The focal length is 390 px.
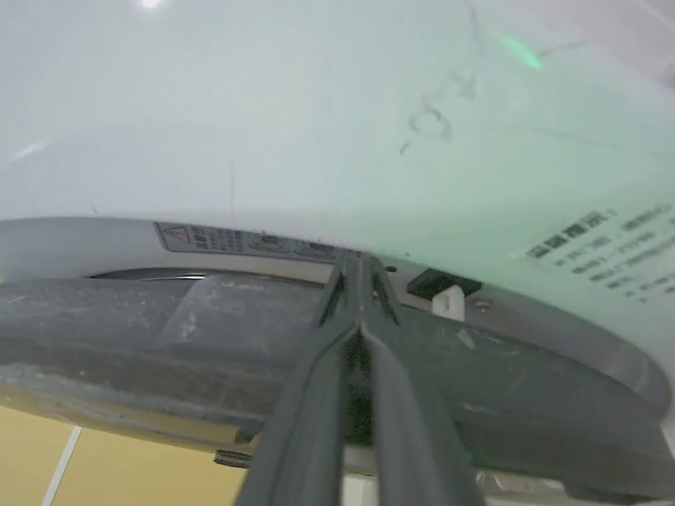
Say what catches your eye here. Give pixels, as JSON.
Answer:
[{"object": "small latch", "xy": [451, 305]}]

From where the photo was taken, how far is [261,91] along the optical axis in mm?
65

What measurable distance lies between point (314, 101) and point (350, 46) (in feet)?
0.04

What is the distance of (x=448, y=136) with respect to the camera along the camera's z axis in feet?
0.21

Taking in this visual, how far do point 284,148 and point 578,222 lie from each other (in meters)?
0.07

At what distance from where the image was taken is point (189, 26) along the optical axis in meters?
0.06

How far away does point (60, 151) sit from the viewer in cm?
8.5

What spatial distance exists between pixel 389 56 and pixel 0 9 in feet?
0.20

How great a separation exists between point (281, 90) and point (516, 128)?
0.129 ft

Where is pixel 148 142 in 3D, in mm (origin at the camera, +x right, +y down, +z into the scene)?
(-37, -22, 77)

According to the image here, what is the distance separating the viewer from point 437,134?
0.06 m

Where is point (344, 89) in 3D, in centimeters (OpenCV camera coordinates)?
(0.1, -2.6, 6.0)

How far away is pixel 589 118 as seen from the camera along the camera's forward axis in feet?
0.20

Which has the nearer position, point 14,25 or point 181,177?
point 14,25

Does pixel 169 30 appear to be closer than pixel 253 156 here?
Yes

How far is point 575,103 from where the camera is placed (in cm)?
5.9

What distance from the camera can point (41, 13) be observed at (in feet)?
0.19
